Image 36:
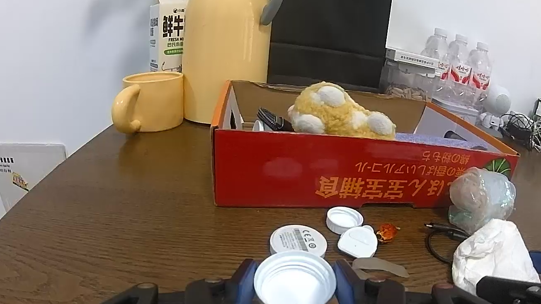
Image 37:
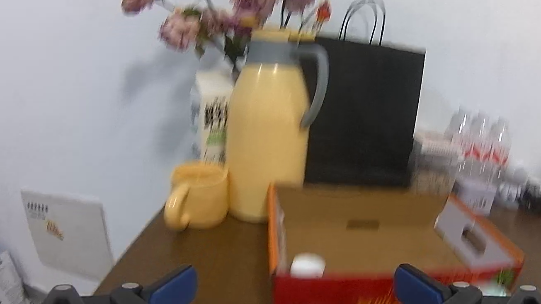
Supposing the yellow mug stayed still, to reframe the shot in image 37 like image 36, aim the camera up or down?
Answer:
Down
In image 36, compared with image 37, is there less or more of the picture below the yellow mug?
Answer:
More
